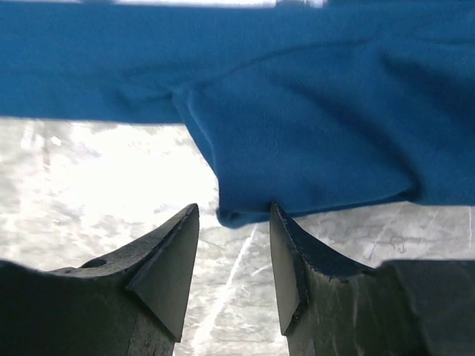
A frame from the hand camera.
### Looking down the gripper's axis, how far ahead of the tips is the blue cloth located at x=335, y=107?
About 1.6 inches.

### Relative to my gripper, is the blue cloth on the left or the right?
Right.

